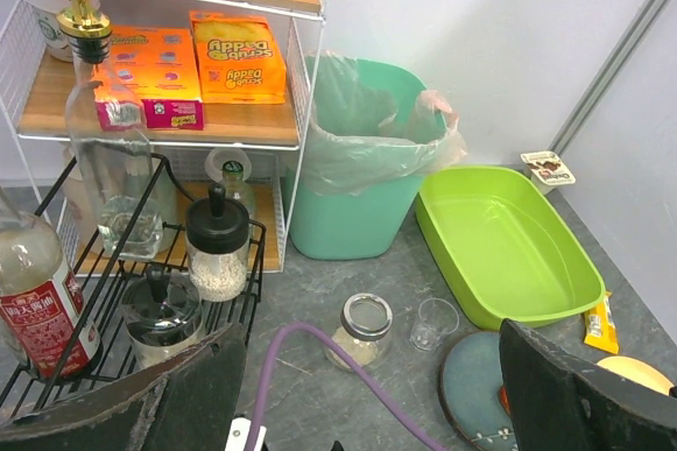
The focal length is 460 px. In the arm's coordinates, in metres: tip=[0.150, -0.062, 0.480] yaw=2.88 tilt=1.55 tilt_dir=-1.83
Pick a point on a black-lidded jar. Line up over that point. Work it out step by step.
Black-lidded jar: pixel (219, 233)
Going straight down, the gripper lands: below the picture
Offset right in the picture ~ -0.103 m
Offset up in the picture ~ 0.233 m
Picture right, in the arm's axes = (cos(yaw), sin(yaw)) = (cos(2.88), sin(2.88)) = (-0.966, 0.259)
Picture up, in the arm's axes = (-sin(yaw), cos(yaw)) = (-0.259, -0.966)
Move = offset right * picture right + offset up * picture up = -0.103 * (-0.966, 0.259) + 0.233 * (-0.259, -0.966) = (0.039, -0.252) m
New position = tip + move = (0.150, -0.062) + (0.039, -0.252) = (0.189, -0.314) m
Distance to move = sqrt(0.039**2 + (-0.252)**2) = 0.255 m
Lined up already (within 0.02 m)? 0.255 >= 0.02, so no
